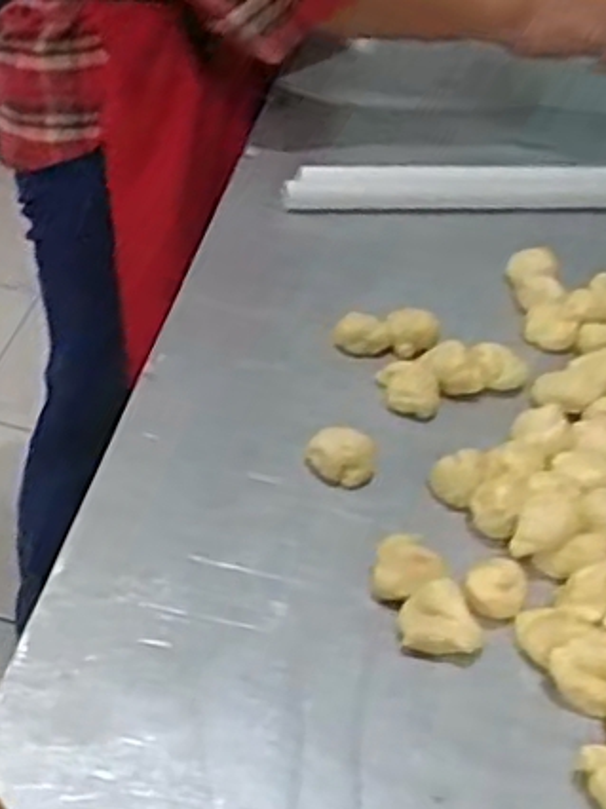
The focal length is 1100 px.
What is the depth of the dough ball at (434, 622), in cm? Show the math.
Edge pixels: (397, 628), (482, 628)
Real span ≈ 3.7 cm
Span in pixels = 482 - 397 = 85 px
Depth = focal length * real span / span in pixels = 1100 * 3.7 / 85 = 47.9 cm
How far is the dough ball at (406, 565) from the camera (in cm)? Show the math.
Edge pixels: (369, 570), (445, 570)
Real span ≈ 3.4 cm
Span in pixels = 445 - 369 = 76 px
Depth = focal length * real span / span in pixels = 1100 * 3.4 / 76 = 49.2 cm
